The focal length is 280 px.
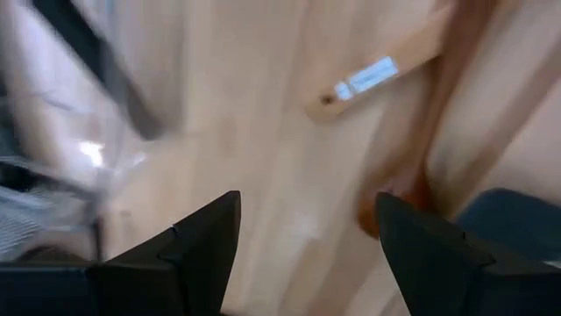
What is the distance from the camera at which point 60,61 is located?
23.8cm

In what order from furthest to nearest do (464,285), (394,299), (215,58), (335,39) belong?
(394,299), (215,58), (335,39), (464,285)

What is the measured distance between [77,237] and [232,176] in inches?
8.15

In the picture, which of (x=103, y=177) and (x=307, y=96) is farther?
(x=103, y=177)

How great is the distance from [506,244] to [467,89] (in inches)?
4.25

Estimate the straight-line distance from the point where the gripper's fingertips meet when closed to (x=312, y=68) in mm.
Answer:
122

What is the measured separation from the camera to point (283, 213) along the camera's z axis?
0.266m

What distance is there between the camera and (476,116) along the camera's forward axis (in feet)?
0.621

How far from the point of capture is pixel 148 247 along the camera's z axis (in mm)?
65

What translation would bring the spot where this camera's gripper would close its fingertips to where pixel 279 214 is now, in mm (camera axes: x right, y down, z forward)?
(-13, 32, 159)

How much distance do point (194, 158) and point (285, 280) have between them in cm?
16.6

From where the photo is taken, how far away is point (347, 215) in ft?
0.824

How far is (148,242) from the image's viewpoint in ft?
0.222

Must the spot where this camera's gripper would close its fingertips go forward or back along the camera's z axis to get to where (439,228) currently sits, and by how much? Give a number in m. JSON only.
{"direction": "back", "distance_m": 0.035}

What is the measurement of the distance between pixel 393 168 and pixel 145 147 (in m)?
0.218

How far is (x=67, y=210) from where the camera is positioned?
0.295 meters

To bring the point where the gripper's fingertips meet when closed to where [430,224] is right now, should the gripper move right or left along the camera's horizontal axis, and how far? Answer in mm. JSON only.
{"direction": "right", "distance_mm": 31}

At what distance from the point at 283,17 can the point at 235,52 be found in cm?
4.2

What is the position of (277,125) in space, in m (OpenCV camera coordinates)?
(-0.004, -0.028, 0.224)

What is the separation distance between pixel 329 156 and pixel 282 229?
0.304ft

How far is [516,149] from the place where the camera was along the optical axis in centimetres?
19.4

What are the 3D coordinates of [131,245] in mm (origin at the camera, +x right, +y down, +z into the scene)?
(-182, 102, 341)

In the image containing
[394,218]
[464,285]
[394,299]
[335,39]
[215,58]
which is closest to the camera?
[464,285]

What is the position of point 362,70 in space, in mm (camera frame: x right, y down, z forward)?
(52, -59, 186)

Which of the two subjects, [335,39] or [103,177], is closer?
[335,39]

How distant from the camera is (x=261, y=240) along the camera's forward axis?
11.40 inches

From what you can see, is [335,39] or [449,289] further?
[335,39]
